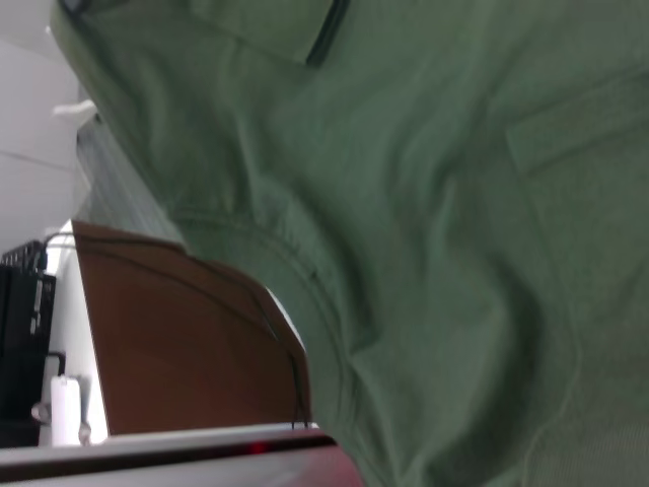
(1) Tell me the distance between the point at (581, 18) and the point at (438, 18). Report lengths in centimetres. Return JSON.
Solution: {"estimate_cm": 6.9}
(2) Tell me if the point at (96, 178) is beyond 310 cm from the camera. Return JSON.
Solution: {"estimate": false}
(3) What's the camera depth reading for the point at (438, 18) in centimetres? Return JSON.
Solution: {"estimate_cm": 29.2}
